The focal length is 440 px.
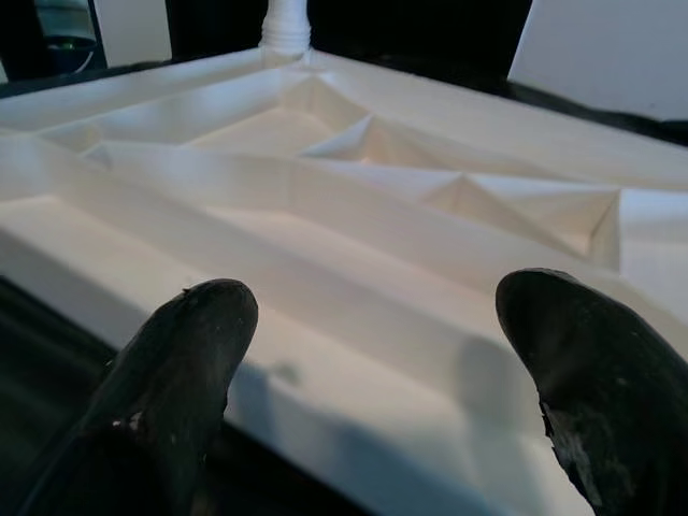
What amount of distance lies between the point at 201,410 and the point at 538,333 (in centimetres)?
6.5

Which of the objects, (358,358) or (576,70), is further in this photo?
(576,70)

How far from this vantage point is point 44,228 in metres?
0.176

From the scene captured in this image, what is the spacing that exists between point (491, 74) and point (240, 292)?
51.3 cm

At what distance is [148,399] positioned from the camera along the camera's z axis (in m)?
0.063

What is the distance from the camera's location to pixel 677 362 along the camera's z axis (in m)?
0.064

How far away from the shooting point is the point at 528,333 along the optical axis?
88 mm

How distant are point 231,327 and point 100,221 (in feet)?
0.409

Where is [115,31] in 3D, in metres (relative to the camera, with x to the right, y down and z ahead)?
(-0.459, -0.444, 0.865)

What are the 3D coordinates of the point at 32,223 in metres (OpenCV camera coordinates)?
(-0.129, -0.012, 0.178)

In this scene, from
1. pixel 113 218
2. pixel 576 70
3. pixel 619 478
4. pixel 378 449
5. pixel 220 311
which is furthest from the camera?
pixel 576 70

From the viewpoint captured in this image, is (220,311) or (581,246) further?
(581,246)

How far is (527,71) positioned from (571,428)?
0.530 metres

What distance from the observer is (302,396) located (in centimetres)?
12.6

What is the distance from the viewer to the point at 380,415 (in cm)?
12.5

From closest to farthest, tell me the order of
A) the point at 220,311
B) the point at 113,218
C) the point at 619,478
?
the point at 619,478 → the point at 220,311 → the point at 113,218

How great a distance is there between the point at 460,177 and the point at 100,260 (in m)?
0.158

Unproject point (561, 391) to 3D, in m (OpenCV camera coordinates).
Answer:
(0.038, 0.024, 0.075)

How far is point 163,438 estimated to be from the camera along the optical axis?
6.3 cm

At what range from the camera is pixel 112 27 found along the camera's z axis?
2.838 feet

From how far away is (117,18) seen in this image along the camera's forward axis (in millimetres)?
850

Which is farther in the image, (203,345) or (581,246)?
(581,246)
